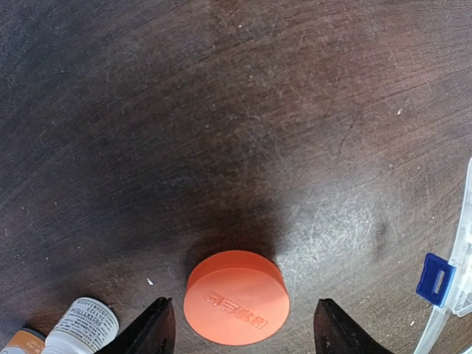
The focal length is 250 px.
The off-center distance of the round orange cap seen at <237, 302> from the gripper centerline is 0.4 cm to the left.
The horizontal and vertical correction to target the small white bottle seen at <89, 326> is 8.5 cm to the left and 2.7 cm down.
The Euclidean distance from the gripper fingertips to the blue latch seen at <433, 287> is 9.7 cm.
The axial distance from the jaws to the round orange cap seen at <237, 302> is 1.1 cm.
